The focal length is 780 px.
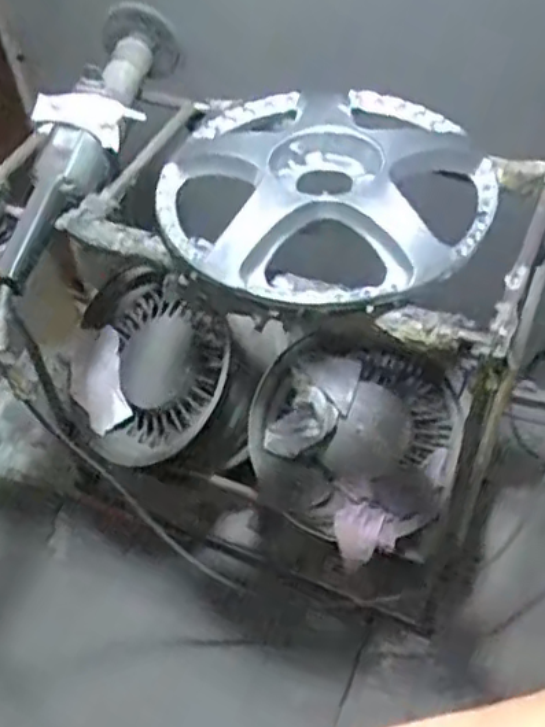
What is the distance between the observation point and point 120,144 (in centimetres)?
104.8

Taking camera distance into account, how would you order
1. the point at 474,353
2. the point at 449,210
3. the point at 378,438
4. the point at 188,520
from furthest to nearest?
the point at 188,520 > the point at 378,438 > the point at 449,210 > the point at 474,353

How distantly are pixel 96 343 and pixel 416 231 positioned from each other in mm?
717

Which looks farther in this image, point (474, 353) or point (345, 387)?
point (345, 387)

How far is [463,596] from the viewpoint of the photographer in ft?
4.362

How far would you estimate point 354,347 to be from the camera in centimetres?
130.8

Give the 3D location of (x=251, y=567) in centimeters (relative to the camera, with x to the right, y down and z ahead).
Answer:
(-3.7, 36.4, 138.3)

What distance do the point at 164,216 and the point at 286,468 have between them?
0.507 meters

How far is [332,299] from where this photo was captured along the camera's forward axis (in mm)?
867

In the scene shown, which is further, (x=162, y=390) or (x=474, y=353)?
(x=162, y=390)

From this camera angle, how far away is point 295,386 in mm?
1292

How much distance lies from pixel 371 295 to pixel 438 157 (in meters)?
0.298

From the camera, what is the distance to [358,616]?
133.1 cm

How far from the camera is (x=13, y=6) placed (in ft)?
4.340

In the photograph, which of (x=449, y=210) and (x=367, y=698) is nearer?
(x=449, y=210)

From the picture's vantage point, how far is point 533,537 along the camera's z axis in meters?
1.367

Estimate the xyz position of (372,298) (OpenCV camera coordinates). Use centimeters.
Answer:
(10.9, -7.1, 85.9)

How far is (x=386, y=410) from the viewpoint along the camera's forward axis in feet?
4.141

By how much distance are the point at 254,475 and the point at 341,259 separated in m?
0.478

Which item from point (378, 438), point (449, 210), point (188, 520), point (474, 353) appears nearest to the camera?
point (474, 353)

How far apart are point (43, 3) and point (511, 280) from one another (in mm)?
890

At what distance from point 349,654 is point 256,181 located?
817mm

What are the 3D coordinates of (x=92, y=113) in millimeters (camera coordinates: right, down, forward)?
(-238, -331, 1043)
